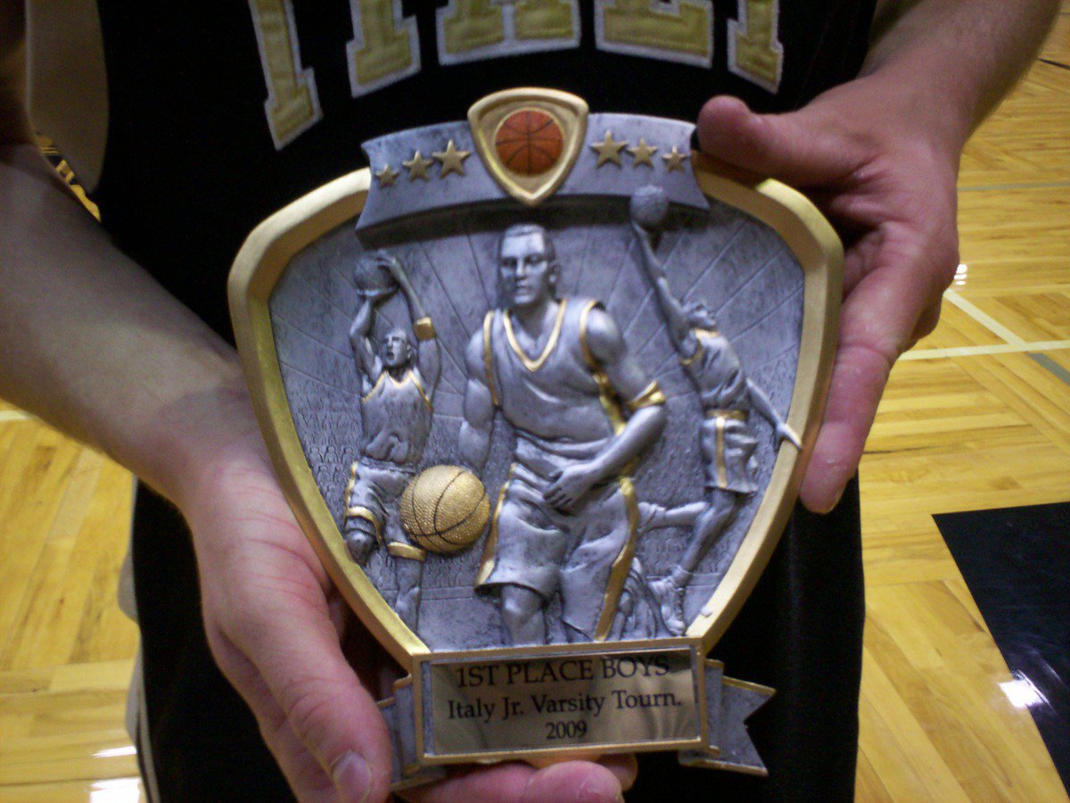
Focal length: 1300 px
Can I get the width of the shield-shaped trophy near (546, 421) (centimeters)? Don't use digits.
sixteen centimetres
Would you mind estimating how wide the basketball player figure near (556, 446) is (centimeters)? Don't use digits.
six centimetres
What is the real-world size of the basketball player figure near (556, 446) at its longest (centimeters)? Don't use digits.
twelve centimetres
